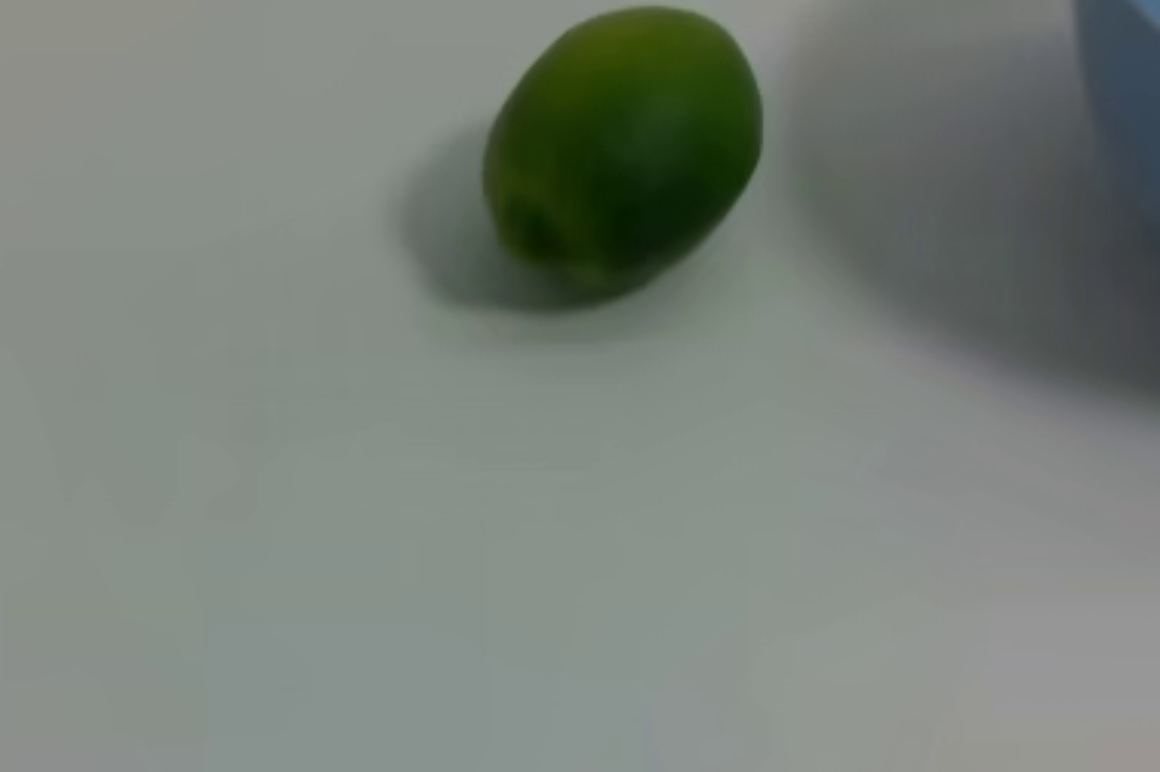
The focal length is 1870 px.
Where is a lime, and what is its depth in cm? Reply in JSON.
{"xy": [629, 133], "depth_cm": 44.2}
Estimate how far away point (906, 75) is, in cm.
53.7
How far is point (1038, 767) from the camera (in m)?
0.385
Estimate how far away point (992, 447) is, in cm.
44.3
